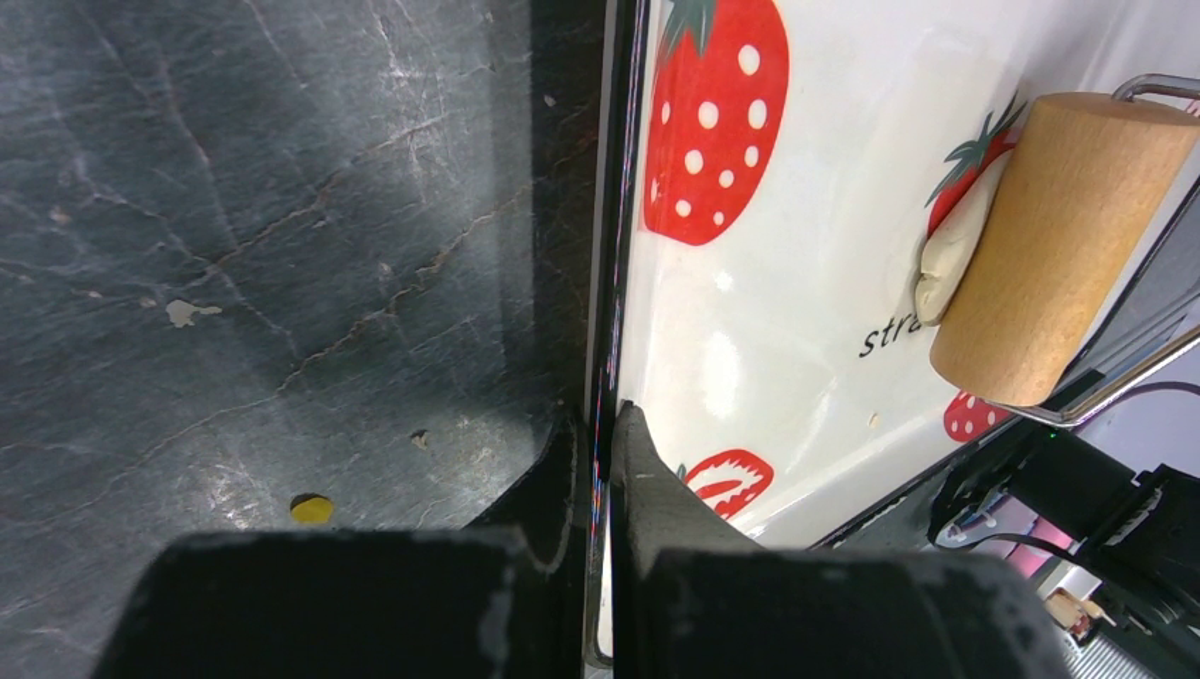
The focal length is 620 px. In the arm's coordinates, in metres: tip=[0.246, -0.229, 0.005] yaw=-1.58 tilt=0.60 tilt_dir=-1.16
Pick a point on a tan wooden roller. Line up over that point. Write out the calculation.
Tan wooden roller: pixel (1101, 152)
Where the gripper would land: (592, 406)
Offset right in the image ≈ 0.153 m
Offset up in the image ≈ 0.044 m
Image right, in the arm's axes = (cos(yaw), sin(yaw)) = (cos(-1.58), sin(-1.58)) = (-0.009, -1.000)
Image up, in the arm's axes = (-sin(yaw), cos(yaw)) = (1.000, -0.009)
Move = offset right × image right + offset up × image up = 0.153 × (-0.009, -1.000) + 0.044 × (1.000, -0.009) = (0.043, -0.153) m
Goal = tip + move = (0.246, -0.229) + (0.043, -0.153) = (0.289, -0.382) m
Distance to move = √(0.043² + (-0.153)²) = 0.159 m
Lined up to begin with (within 0.02 m)? 0.159 ≥ 0.02, so no
